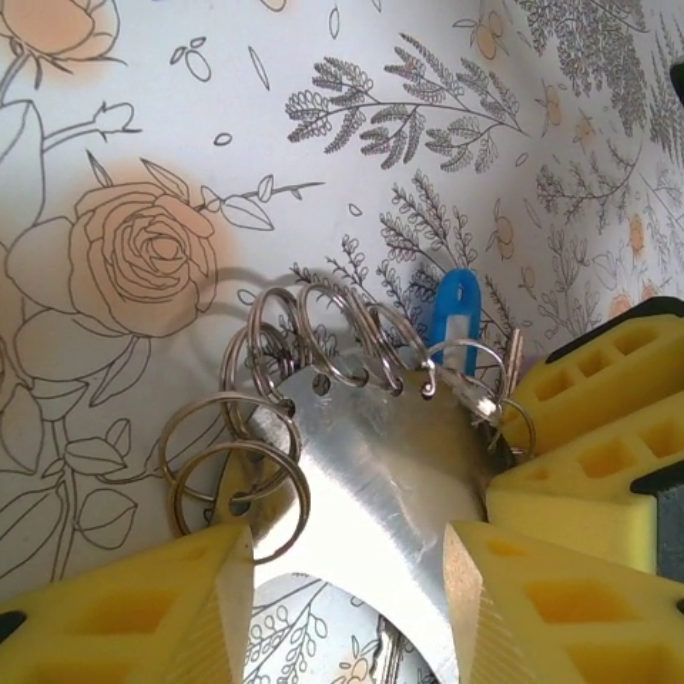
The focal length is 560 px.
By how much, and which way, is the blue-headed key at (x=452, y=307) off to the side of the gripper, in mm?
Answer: 27mm to the right
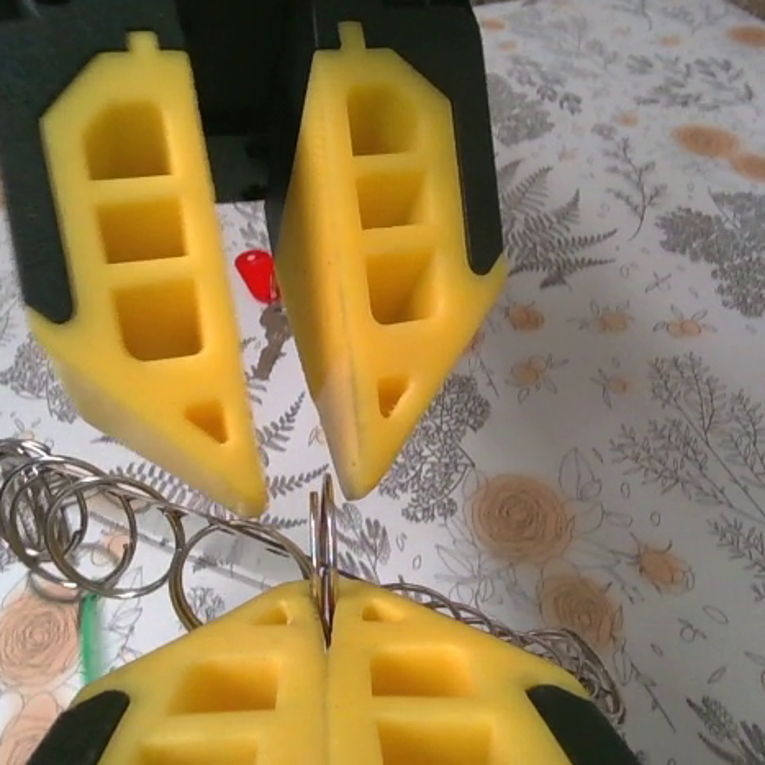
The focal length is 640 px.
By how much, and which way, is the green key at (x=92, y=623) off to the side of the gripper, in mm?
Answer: 87mm to the left
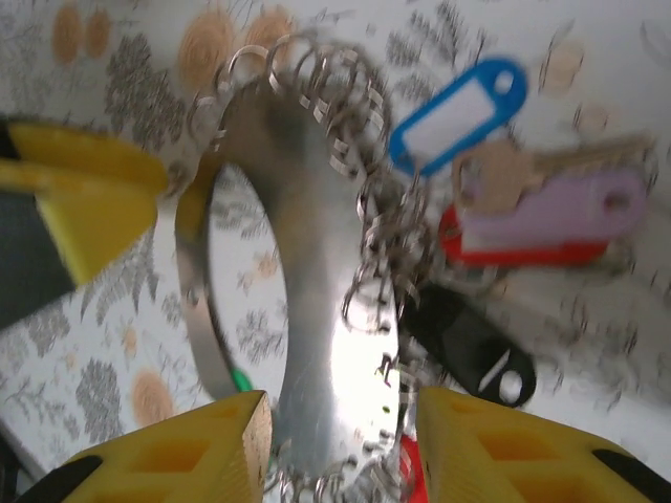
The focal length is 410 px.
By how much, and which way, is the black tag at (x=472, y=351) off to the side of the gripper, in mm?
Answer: 39mm to the right
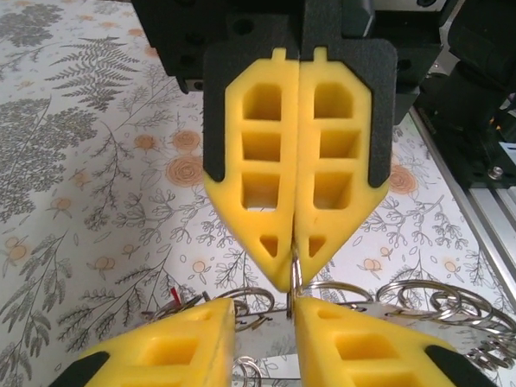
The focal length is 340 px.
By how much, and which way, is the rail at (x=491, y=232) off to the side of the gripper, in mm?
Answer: 207mm to the right
